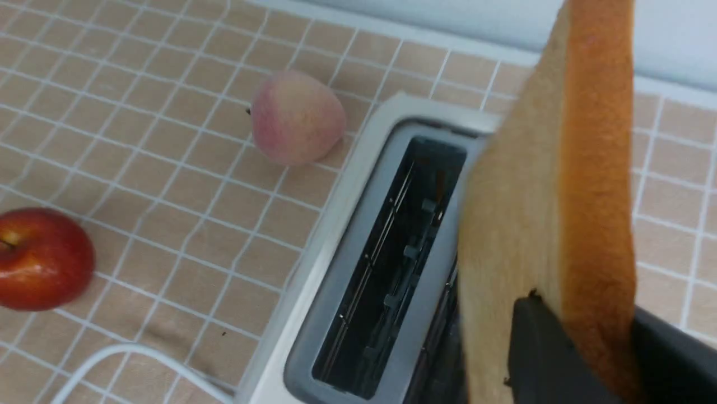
| depth to the point at x=78, y=68 | 0.53m |
| the point at x=619, y=226 camera range | 0.09m |
| the point at x=584, y=328 depth from viewpoint | 0.09m |
